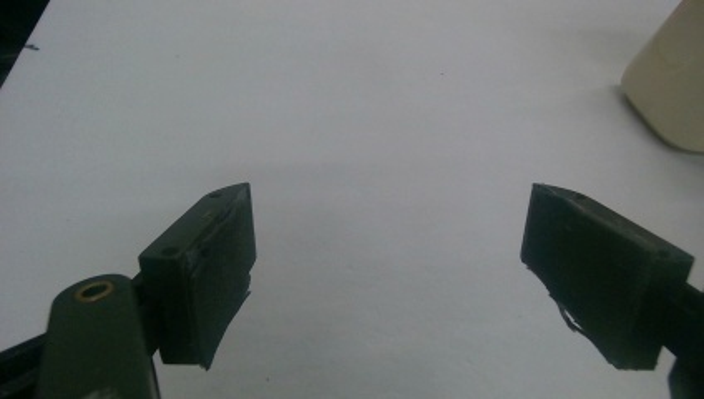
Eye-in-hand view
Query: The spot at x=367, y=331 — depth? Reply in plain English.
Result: Approximately 13.1 centimeters.
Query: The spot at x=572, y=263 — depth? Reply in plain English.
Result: Approximately 8.3 centimeters.
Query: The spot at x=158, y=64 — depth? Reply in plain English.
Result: Approximately 20.7 centimeters.
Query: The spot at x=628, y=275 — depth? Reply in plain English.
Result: Approximately 6.9 centimeters.
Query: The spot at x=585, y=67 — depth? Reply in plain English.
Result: Approximately 29.1 centimeters.
